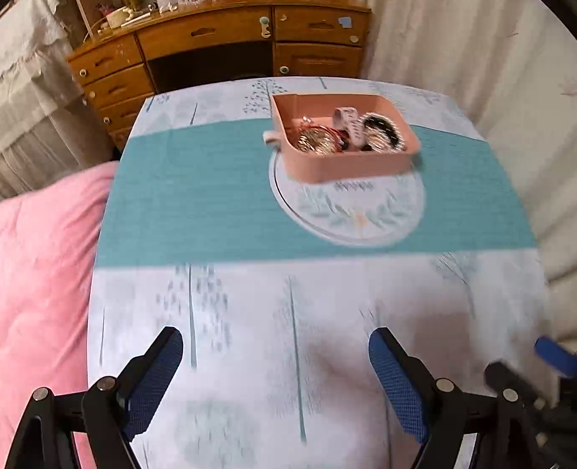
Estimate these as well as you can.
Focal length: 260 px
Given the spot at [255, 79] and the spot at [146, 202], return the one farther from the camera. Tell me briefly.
Farther: the spot at [255, 79]

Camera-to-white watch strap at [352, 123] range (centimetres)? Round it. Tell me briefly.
Somewhere near 29 centimeters.

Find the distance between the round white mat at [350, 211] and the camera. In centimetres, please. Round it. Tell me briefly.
It's 29 centimeters away.

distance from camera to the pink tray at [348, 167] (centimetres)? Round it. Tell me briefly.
Around 29 centimeters.

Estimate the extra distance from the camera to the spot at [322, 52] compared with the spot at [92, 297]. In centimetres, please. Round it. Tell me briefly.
The spot at [322, 52] is farther by 57 centimeters.

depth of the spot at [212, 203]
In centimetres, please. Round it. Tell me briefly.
Looks like 29 centimeters.

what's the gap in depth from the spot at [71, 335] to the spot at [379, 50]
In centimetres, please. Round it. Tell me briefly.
Something like 36 centimeters.

